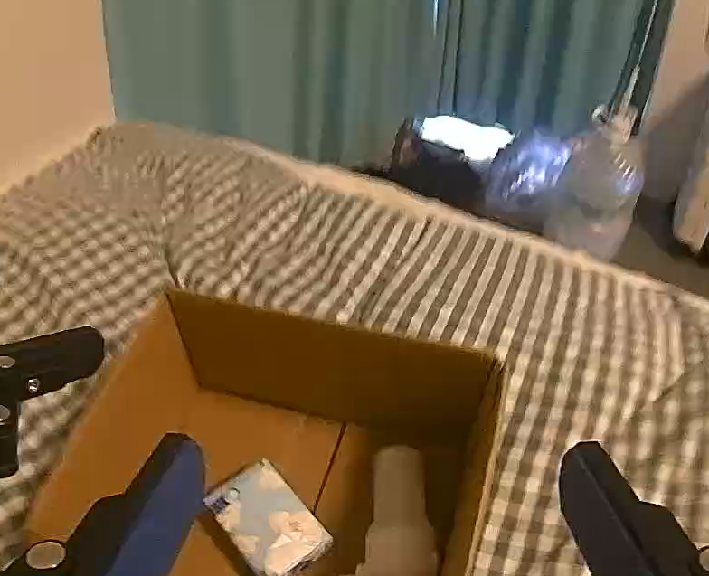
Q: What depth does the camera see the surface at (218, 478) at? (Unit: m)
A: 0.357 meters
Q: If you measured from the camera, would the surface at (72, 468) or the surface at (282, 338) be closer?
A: the surface at (72, 468)
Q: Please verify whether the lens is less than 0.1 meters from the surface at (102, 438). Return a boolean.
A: false
